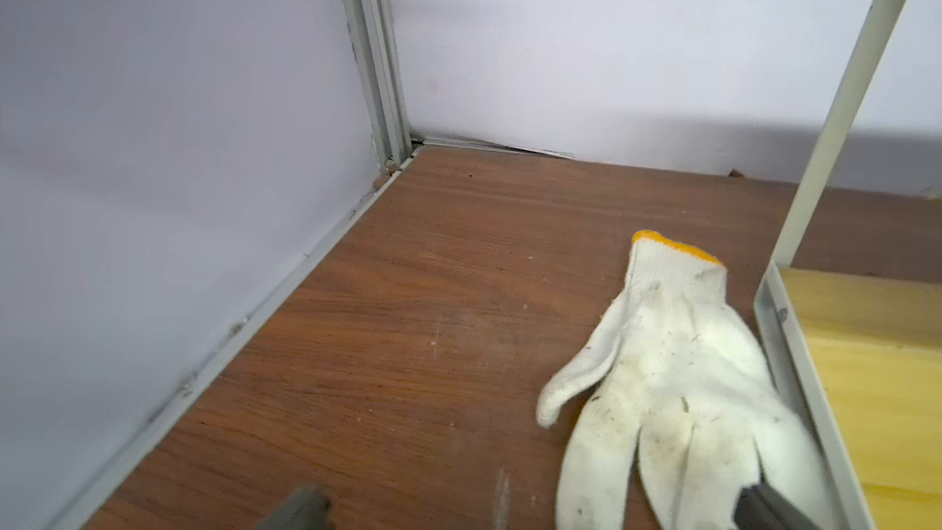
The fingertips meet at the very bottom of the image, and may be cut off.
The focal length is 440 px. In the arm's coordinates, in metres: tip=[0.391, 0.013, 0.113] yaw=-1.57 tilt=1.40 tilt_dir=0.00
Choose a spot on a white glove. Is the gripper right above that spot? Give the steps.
White glove: pixel (664, 404)
Spot straight below the gripper: below the picture
Error right in the picture ≈ 0.067 m
Error up in the picture ≈ 0.086 m
Picture right, in the arm's axes = (cos(yaw), sin(yaw)) = (cos(-1.57), sin(-1.57)) = (0.001, -1.000)
Picture up, in the arm's axes = (-sin(yaw), cos(yaw)) = (1.000, 0.001)
Move = error right · picture right + error up · picture up = 0.067 · (0.001, -1.000) + 0.086 · (1.000, 0.001) = (0.086, -0.067) m
New position = tip + move = (0.391, 0.013) + (0.086, -0.067) = (0.477, -0.054) m
Distance to move = √(0.086² + (-0.067)²) = 0.109 m
Lined up (within 0.02 m)? 0.109 ≥ 0.02, so no
